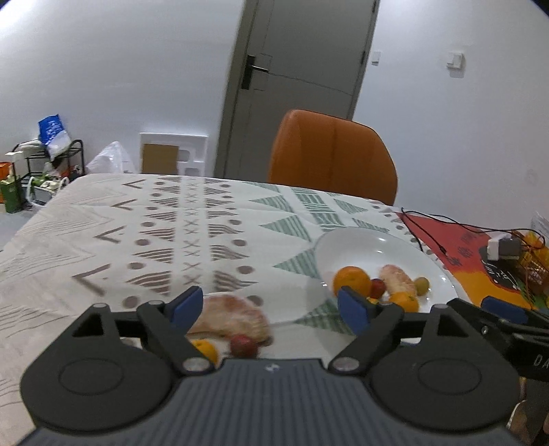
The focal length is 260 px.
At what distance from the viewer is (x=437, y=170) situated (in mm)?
935

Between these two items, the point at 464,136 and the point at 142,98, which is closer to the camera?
the point at 464,136

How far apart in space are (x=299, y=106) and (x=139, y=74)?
42.21 inches

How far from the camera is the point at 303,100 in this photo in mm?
1524

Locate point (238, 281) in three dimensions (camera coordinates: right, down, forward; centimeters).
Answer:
(-3.6, 5.6, 26.9)

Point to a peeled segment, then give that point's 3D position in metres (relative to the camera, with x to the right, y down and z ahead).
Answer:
(233, 317), at (-0.034, 0.078, 0.215)

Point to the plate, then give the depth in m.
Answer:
(395, 247), 0.347 m

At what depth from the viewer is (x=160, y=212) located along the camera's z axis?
35.5cm

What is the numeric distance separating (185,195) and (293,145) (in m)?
0.383

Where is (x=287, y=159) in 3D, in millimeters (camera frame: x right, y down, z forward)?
(42, -191, 675)

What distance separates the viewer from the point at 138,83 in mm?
1262

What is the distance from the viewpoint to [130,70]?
119.7cm

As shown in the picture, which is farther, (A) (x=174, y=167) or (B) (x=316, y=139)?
(A) (x=174, y=167)

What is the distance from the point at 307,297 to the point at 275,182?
448 millimetres

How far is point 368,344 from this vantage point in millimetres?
68

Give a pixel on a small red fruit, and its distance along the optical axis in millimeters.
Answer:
[243,345], 186 millimeters

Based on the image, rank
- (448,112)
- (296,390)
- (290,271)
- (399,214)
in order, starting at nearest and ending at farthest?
(296,390), (290,271), (399,214), (448,112)

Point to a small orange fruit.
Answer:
[206, 348]

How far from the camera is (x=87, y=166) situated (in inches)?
49.09

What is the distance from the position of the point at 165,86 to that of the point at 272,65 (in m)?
0.688

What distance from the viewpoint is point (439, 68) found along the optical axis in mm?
824
